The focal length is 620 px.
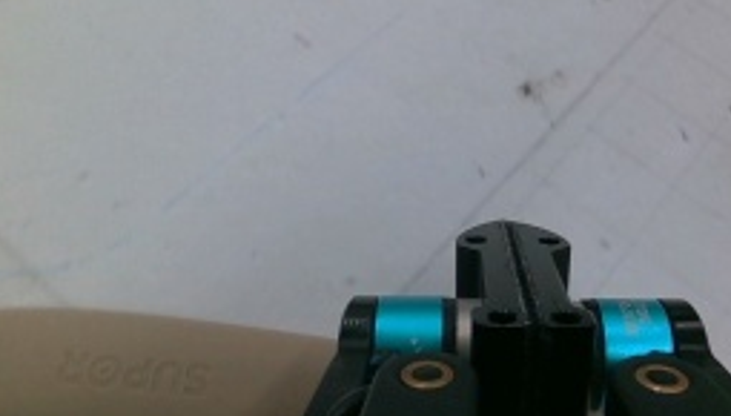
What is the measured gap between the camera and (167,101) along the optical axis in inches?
6.07

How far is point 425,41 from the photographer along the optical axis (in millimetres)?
162

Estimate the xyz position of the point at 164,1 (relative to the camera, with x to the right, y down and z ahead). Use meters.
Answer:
(-0.050, -0.053, 0.171)

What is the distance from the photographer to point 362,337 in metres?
0.078

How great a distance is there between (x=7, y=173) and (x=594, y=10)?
0.486 ft

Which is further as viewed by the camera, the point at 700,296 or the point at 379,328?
the point at 700,296

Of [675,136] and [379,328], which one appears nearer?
[379,328]

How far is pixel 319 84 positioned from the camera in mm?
156

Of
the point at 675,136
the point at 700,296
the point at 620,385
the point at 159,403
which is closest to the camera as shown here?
the point at 620,385

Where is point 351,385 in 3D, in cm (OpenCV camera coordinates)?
(-0.2, 2.1, 7.3)

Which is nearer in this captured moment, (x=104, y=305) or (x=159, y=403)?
(x=159, y=403)

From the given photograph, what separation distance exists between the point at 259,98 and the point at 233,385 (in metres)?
0.077

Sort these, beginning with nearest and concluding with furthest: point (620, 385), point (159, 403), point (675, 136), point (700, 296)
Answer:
point (620, 385), point (159, 403), point (700, 296), point (675, 136)

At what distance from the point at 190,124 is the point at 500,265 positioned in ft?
0.300

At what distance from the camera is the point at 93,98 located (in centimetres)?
15.5

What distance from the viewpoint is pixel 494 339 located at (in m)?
0.072

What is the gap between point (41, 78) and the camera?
6.25 inches

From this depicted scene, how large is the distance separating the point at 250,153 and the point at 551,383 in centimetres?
9.5

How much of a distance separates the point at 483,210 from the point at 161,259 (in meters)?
0.069

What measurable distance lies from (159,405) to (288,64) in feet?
0.290

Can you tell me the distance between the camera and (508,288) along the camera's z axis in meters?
0.080

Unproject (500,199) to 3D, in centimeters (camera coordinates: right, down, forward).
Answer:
(3.1, -0.2, 13.9)

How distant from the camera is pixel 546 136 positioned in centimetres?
14.6
